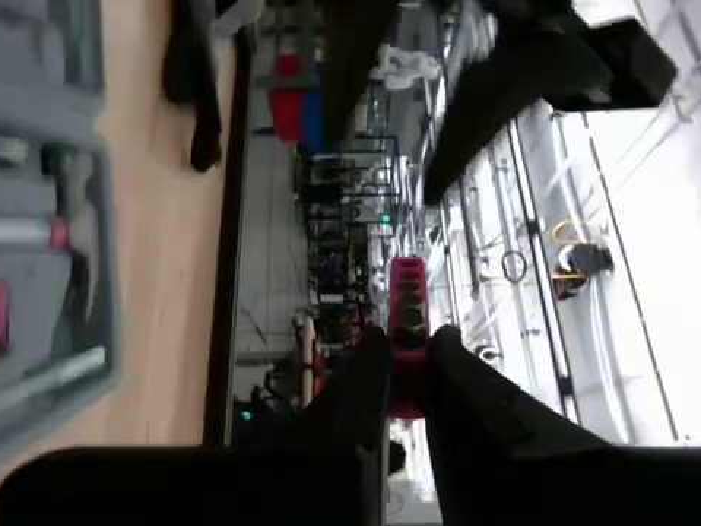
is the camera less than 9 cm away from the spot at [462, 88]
no

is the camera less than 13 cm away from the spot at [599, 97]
no

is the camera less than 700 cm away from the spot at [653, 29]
yes

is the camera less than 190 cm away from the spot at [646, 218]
no

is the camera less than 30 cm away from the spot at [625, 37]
yes

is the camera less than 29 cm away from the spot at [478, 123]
yes

